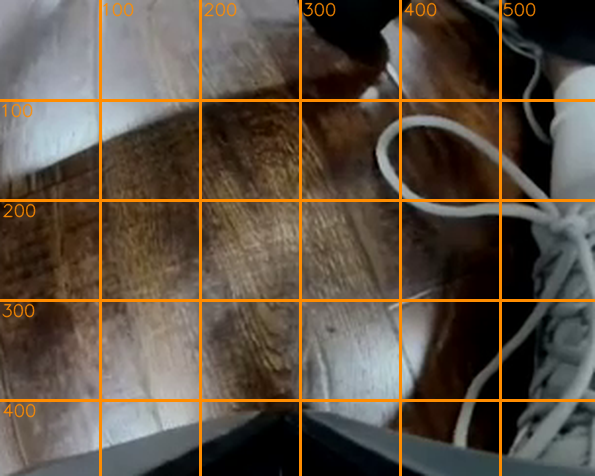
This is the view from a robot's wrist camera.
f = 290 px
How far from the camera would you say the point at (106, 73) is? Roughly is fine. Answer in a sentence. From the look of it, the point at (106, 73) is 14 cm from the camera.
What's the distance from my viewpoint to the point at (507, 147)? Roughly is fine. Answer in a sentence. In this image, the depth of the point at (507, 147) is roughly 16 cm.
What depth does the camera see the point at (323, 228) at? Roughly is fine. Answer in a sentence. From the lens, the point at (323, 228) is about 13 cm away.
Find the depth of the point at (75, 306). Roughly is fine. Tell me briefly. The depth of the point at (75, 306) is 10 cm.
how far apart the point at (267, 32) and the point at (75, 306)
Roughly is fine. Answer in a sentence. A straight line from the point at (267, 32) to the point at (75, 306) would be 19 cm long.
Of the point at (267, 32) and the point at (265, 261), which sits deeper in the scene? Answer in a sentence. For the point at (267, 32) versus the point at (265, 261), the deeper object is the point at (267, 32).
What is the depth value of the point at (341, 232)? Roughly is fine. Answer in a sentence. The estimated depth of the point at (341, 232) from the camera is 13 cm.
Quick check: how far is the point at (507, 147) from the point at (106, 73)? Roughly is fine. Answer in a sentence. In the real scene, the point at (507, 147) and the point at (106, 73) are separated by 25 cm, point to point.
